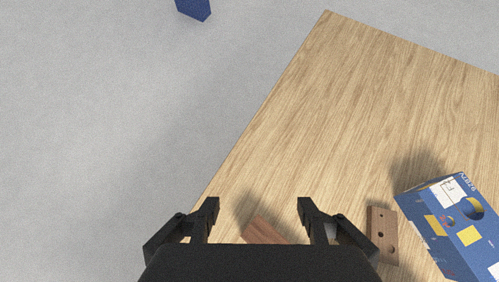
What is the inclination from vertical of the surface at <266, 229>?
Approximately 90 degrees

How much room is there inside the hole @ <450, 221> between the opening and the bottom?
Approximately 0.4 centimetres

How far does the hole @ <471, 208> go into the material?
Approximately 1.2 centimetres

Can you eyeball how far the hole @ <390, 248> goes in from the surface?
Approximately 0.5 centimetres

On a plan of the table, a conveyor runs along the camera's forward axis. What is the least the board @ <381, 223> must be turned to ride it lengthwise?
Approximately 12 degrees

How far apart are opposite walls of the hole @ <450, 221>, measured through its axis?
Approximately 1.5 centimetres

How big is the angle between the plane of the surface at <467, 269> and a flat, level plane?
Approximately 89 degrees

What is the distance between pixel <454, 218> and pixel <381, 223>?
Approximately 9.7 centimetres

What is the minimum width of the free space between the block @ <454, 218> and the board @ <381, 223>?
Approximately 1.9 centimetres

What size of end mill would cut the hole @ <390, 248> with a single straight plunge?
Approximately 1.3 centimetres

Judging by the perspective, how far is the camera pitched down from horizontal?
Approximately 68 degrees

